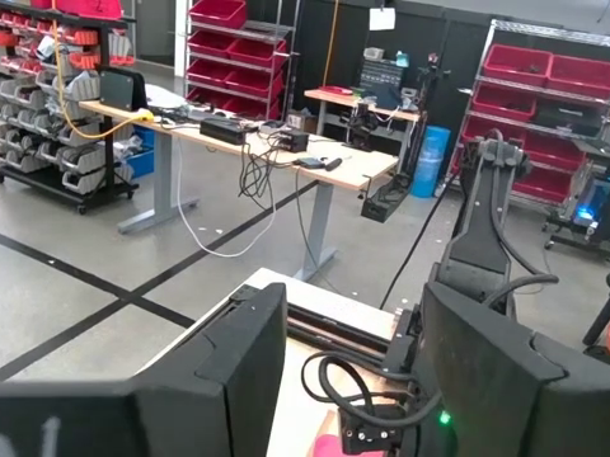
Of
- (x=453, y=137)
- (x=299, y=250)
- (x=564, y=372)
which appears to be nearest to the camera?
(x=564, y=372)

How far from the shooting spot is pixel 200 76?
5.362 meters

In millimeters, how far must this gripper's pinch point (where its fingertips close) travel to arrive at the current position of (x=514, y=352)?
47

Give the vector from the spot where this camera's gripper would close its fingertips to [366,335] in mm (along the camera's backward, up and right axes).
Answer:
(-664, -183, 103)

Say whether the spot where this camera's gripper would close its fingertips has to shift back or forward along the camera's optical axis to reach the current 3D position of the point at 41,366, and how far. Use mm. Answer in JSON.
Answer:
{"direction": "forward", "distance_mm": 1664}

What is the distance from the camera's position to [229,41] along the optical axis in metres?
5.259

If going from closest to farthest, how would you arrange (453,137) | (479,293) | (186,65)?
(479,293) → (453,137) → (186,65)

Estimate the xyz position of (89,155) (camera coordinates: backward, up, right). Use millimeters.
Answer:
(-2926, 512, -1507)

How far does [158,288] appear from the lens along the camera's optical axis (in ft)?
7.774

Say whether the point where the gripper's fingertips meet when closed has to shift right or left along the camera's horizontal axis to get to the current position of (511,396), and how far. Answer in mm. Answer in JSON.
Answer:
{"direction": "right", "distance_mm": 20}

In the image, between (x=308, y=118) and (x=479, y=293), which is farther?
(x=308, y=118)

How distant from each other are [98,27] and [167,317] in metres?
1.891

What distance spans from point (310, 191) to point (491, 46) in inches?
94.01

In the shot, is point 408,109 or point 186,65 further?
point 186,65

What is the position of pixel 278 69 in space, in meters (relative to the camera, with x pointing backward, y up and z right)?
(-5.028, 1.941, -0.312)

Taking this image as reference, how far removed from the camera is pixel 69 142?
281.2 cm

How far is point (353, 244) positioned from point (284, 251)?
58.2cm

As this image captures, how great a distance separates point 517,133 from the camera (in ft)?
13.336

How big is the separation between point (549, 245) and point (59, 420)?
4.386m

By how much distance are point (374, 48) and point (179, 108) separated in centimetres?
301.2

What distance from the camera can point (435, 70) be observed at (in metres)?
4.332

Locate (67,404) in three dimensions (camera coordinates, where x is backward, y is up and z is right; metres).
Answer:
(-0.036, -0.015, -0.021)

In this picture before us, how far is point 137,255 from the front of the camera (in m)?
2.637

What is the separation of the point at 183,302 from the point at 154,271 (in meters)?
0.371

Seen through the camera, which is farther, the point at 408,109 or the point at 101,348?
the point at 408,109

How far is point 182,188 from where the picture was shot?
3674mm

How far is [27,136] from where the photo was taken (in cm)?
303.2
